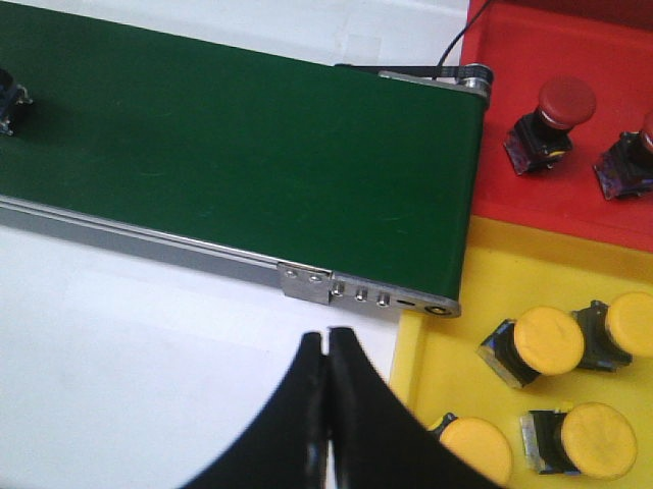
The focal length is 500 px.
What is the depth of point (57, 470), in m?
0.324
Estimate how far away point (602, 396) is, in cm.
34.2
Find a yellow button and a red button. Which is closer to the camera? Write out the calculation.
Yellow button: pixel (599, 442), depth ≈ 26.2 cm
Red button: pixel (567, 101), depth ≈ 33.8 cm
Comparison: 26.2 < 33.8
Answer: yellow button
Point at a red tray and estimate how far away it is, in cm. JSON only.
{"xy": [597, 41], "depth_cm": 45.4}
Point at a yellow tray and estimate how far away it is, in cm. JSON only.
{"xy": [520, 269], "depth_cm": 37.3}
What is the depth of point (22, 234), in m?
0.384
